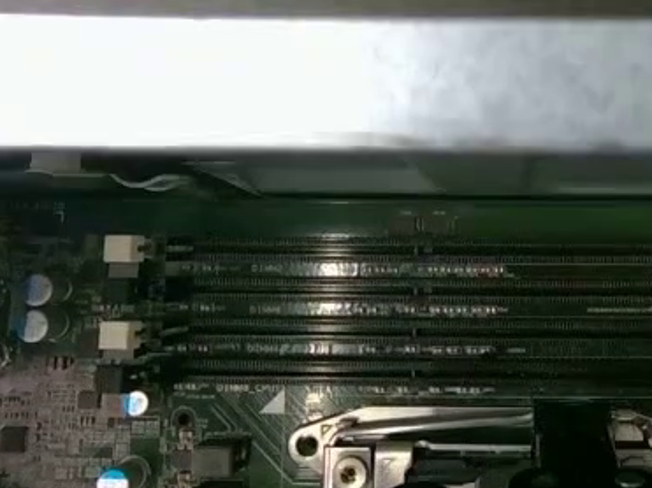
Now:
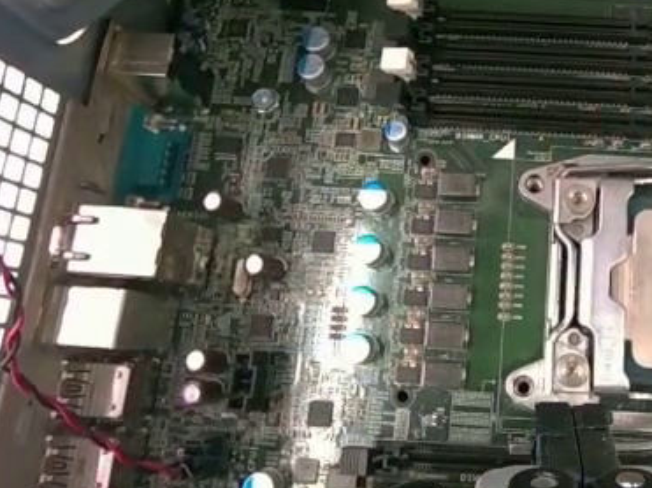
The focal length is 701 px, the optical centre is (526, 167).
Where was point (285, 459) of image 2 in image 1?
out of view
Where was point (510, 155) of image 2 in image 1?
[280, 408]
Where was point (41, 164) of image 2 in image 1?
out of view
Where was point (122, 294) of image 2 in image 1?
out of view
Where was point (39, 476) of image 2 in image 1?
out of view
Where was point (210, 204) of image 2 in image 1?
out of view
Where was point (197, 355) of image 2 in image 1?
out of view
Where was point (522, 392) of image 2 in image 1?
out of view
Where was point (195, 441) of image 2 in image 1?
out of view
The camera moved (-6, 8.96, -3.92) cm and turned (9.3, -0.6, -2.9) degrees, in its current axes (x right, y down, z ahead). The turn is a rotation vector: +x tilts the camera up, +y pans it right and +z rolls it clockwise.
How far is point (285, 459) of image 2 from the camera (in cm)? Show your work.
In image 1: out of view, so can't triangulate
Depth by eye ≈ 18.2 cm
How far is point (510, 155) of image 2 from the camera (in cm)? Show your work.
In image 1: (280, 408)
Lens distortion: small
Without the rotation = (280, 408) rotated by (-9.3, 0.6, 2.9) degrees = (255, 529)
Shift in y = 529 - 155 = 374 px
Pixels from centre = 529 - 167 = 362 px
Depth = (focal length · move down - pixels from centre · move ahead) / shift = (701 · 8.96 - 362 · (-3.92)) / 374 = (6280.96 - (-1419.04)) / 374 = 7700 / 374 = 20.6 cm
